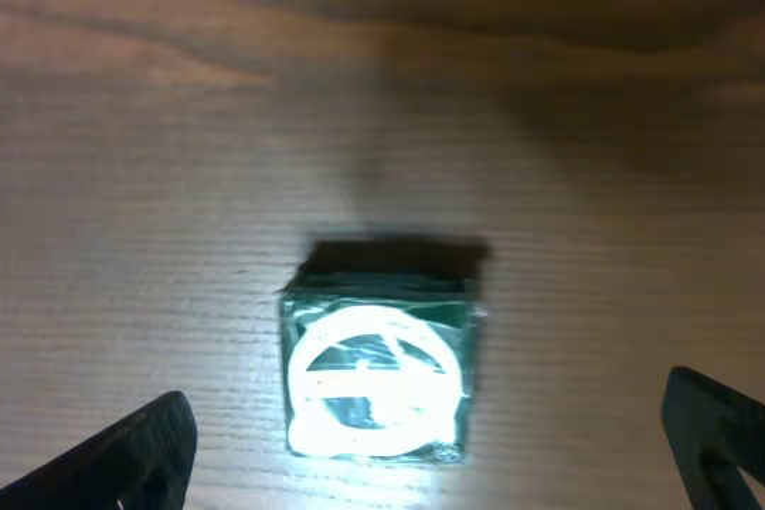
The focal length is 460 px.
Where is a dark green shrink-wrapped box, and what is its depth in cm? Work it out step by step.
Location: (380, 296)
Edge pixels: (376, 459), (383, 238)
Size in the image = √((383 - 376)² + (459 - 238)²) = 221 px
Actual size ≈ 7.5 cm
Distance = focal length · actual size / size in the image = 460 · 7.5 / 221 = 15.6 cm
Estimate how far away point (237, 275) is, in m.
0.168
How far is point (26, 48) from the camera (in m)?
0.150
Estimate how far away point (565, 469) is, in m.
0.185
